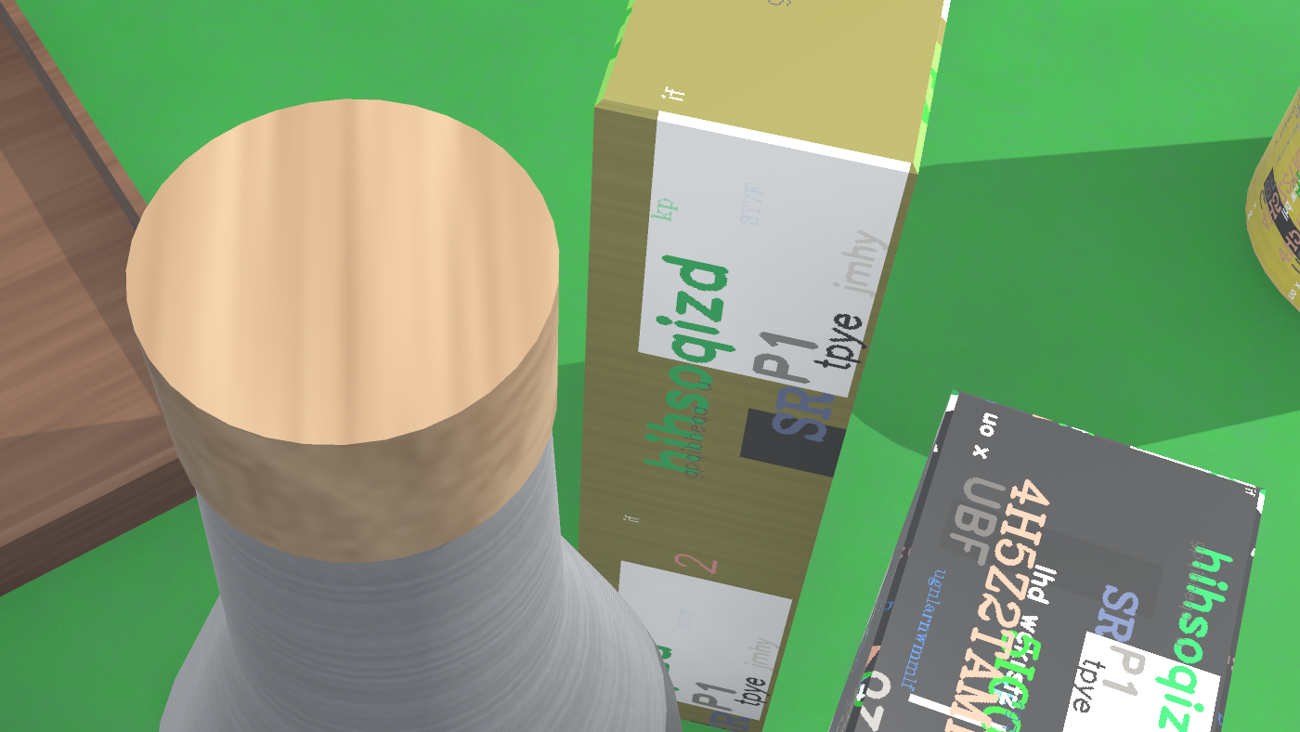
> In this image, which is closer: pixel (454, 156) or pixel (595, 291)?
pixel (454, 156)
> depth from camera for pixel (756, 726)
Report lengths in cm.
34.4 centimeters
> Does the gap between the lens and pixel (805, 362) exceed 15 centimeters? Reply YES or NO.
YES
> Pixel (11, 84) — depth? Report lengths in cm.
42.7 centimeters
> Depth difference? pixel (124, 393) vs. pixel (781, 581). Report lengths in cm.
9.0 centimeters
